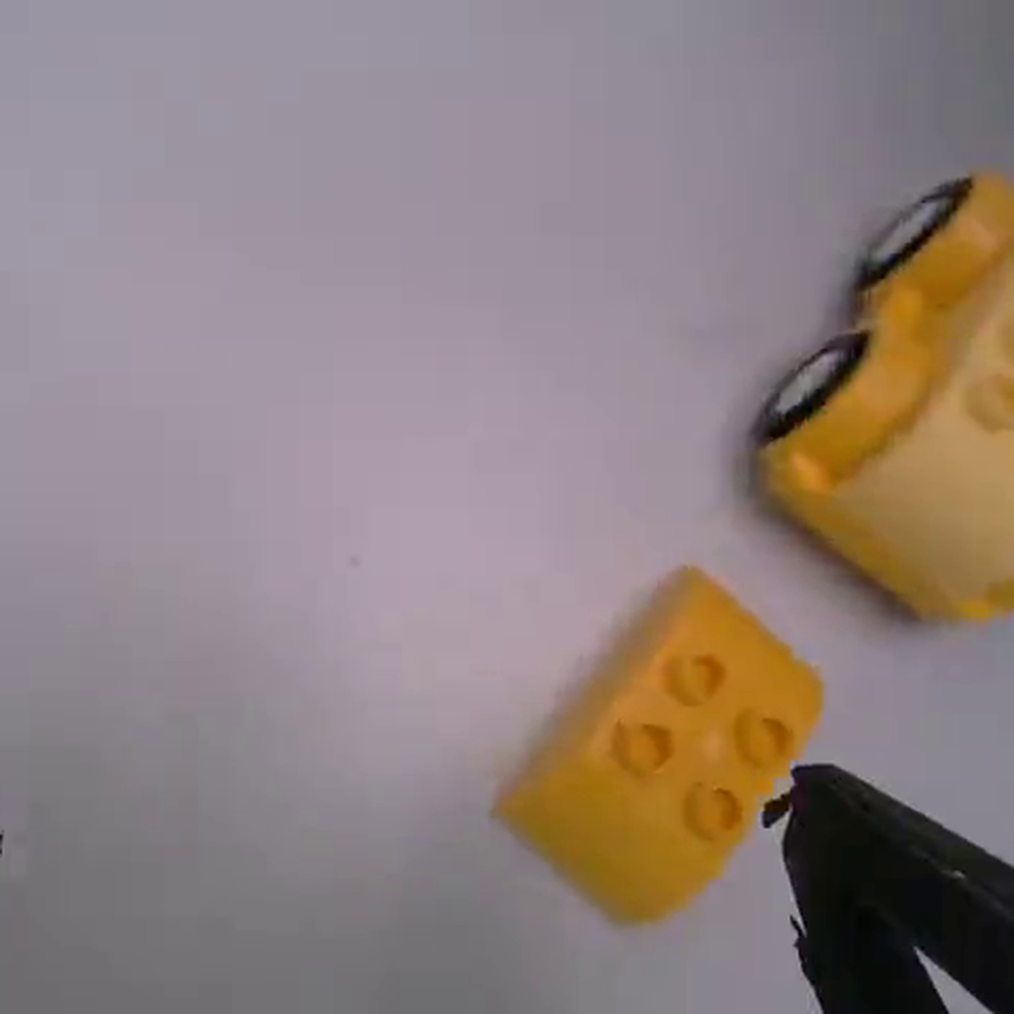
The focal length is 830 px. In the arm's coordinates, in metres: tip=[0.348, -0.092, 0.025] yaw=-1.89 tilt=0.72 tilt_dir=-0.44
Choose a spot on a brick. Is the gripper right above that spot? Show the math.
Brick: pixel (668, 746)
Where the gripper would land: (356, 784)
Offset right in the picture ≈ 0.054 m
Offset up in the picture ≈ 0.006 m
Picture right, in the arm's axes = (cos(yaw), sin(yaw)) = (cos(-1.89), sin(-1.89)) = (-0.314, -0.949)
Picture up, in the arm's axes = (-sin(yaw), cos(yaw)) = (0.949, -0.314)
Move = offset right × picture right + offset up × picture up = 0.054 × (-0.314, -0.949) + 0.006 × (0.949, -0.314) = (-0.011, -0.053) m
Goal = tip + move = (0.348, -0.092) + (-0.011, -0.053) = (0.337, -0.145) m
Length of the move = √((-0.011)² + (-0.053)²) = 0.054 m
Lined up (within 0.02 m)? 0.054 ≥ 0.02, so no
